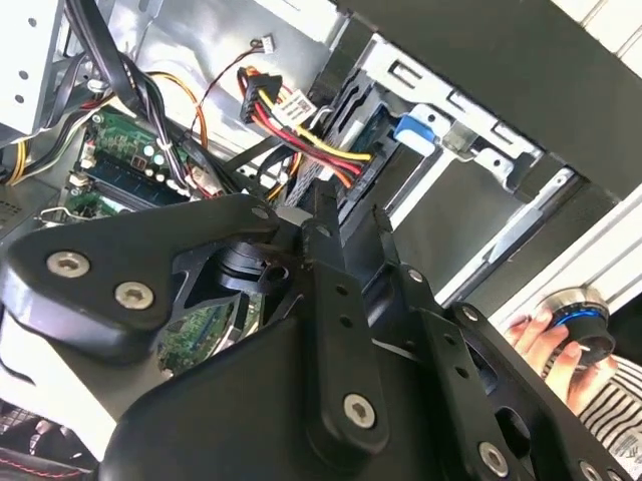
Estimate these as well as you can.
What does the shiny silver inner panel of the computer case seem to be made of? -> It seems to be made of metal.
How far does the round knob at [581, 314] lie from the point of view of this shot? Tell me briefly. -> The depth of the round knob at [581, 314] is 393 millimetres.
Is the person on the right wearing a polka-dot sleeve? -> No, the clothing by the person's hand is striped, not polka-dot.
Answer this for the image: the point at [541, 366] closer to the camera than the point at [138, 307]? -> no
What distance separates the point at [174, 225] from the camera? Answer in a sentence. -> The estimated depth of the point at [174, 225] from the camera is 89 millimetres.
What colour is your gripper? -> Mostly black
